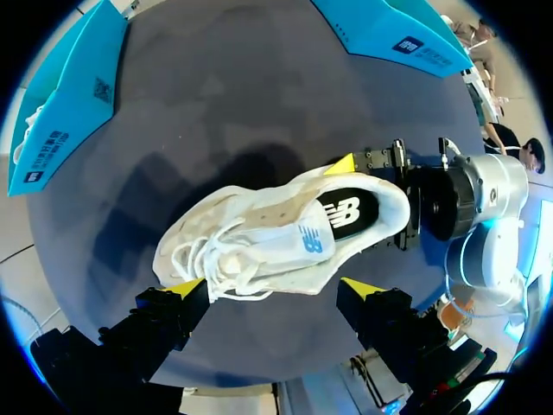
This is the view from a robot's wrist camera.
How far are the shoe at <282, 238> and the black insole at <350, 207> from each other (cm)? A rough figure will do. 10 cm.
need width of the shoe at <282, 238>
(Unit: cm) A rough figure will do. 9 cm.
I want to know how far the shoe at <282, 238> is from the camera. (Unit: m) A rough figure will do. 0.14 m.
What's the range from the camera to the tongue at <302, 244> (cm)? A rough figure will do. 14 cm.
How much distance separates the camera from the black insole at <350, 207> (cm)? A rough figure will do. 20 cm.
